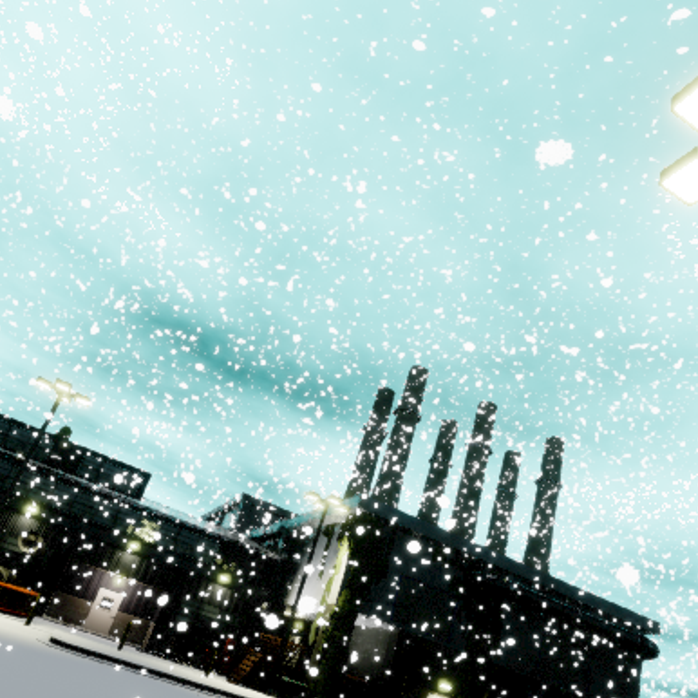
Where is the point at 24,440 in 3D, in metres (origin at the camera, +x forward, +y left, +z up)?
(35.77, 20.91, -6.08)

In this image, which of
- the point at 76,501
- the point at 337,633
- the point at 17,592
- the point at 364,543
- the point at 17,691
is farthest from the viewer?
the point at 76,501

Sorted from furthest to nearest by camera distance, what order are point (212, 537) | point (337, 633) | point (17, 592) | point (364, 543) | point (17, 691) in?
point (212, 537) > point (364, 543) > point (337, 633) > point (17, 592) > point (17, 691)

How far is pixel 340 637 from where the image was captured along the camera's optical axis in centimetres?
2701

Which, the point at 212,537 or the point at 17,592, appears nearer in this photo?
the point at 17,592

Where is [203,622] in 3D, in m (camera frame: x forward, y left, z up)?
(33.29, 9.02, -17.05)

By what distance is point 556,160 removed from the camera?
2.74 meters

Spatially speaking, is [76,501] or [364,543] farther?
[76,501]

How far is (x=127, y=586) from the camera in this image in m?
33.9

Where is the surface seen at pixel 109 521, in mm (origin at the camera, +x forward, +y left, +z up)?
(33321, 14579, -10645)

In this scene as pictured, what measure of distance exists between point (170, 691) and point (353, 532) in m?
13.9

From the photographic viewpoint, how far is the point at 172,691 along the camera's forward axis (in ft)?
56.3

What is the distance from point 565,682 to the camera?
32283 millimetres

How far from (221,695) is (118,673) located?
473 cm

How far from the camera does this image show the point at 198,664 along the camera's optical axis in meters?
32.1

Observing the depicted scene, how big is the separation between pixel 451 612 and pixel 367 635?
5236 millimetres

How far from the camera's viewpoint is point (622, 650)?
1368 inches

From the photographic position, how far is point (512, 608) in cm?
3192

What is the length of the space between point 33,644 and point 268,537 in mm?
27309

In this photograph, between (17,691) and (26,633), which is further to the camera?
(26,633)

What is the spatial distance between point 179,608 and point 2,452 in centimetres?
1386

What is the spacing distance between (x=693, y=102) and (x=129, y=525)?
34.2 meters

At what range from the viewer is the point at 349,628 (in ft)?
90.1
